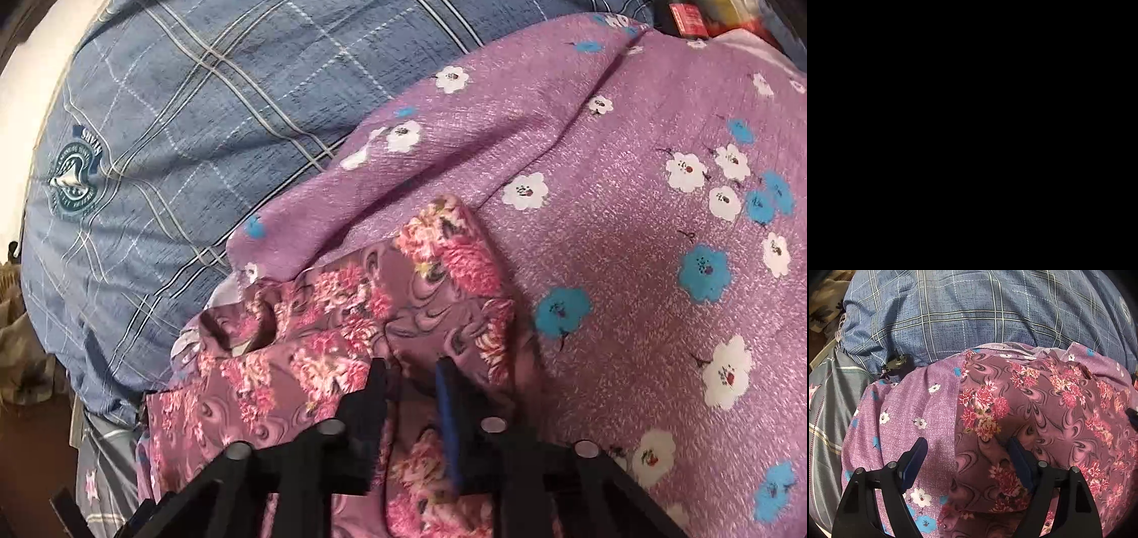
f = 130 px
camera distance difference the surface at (888,381) vs the big blue plaid pillow at (963,311): 48 mm
farther object (the surface at (969,375) | the surface at (934,315)): the surface at (934,315)
camera-to-surface at (1001,348) distance: 222 mm
the surface at (1058,398) depth (from camera): 129 mm
depth to the surface at (949,480): 110 mm
the surface at (1062,396) distance from lens: 128 mm
